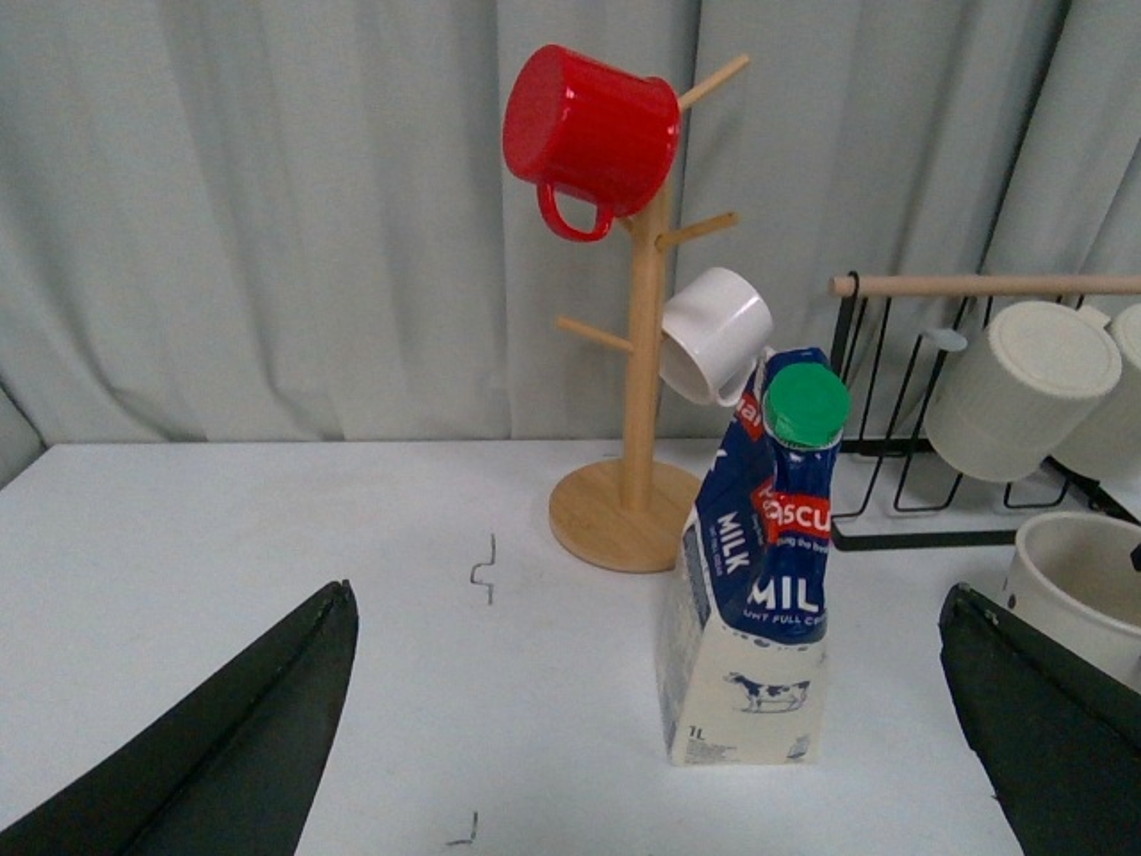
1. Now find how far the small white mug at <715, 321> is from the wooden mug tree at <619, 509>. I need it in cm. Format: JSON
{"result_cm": 15.2}
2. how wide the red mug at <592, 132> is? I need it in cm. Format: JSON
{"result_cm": 8.8}
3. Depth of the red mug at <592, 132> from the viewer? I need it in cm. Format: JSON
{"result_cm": 33.6}
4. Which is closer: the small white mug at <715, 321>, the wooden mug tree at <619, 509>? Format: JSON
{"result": "small white mug"}
